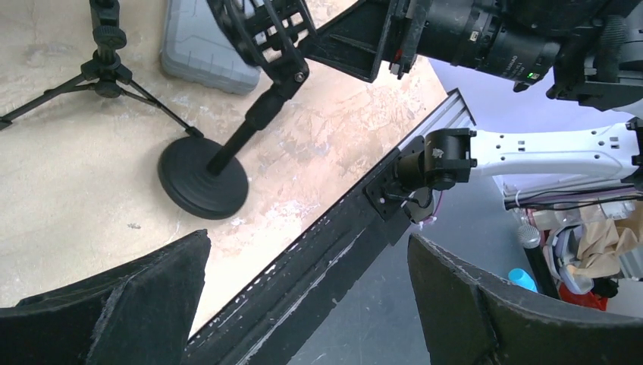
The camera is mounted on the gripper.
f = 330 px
If the end effector travels 4.6 in straight along where it's pointed, does it stop short of the black round-base stand located at (x=204, y=182)? Write 1 for yes and 0 for no.
1
Tell me the sideways offset of the black round-base stand located at (x=204, y=182) relative to the end effector.
5.4 in left
